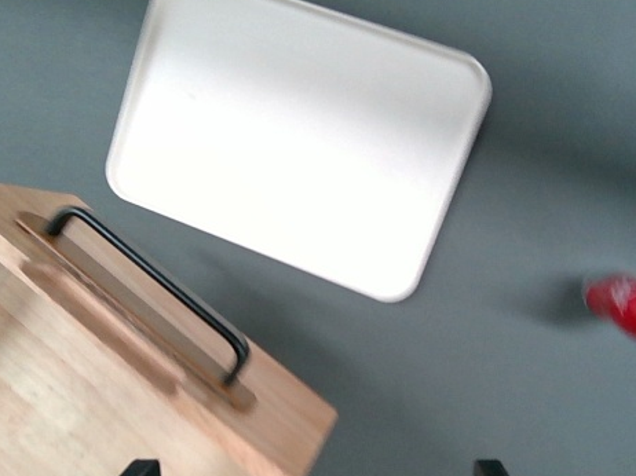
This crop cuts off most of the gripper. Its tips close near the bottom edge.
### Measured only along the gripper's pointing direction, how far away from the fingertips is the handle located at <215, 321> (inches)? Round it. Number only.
8

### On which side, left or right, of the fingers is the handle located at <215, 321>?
left

